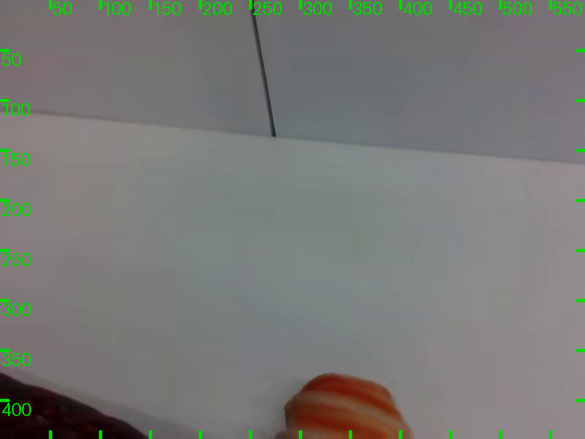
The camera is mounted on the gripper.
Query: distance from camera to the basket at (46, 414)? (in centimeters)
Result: 21.2cm
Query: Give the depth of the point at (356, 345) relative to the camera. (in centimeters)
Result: 32.8cm
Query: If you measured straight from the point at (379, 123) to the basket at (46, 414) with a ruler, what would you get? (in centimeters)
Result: 32.0cm
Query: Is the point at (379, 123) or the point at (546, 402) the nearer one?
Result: the point at (546, 402)
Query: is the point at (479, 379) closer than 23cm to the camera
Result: no
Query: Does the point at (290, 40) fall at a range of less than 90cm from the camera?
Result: yes
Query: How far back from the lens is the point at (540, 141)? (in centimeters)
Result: 41.4cm
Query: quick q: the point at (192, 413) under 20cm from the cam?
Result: no
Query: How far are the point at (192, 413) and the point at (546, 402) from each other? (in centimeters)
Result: 18.9cm
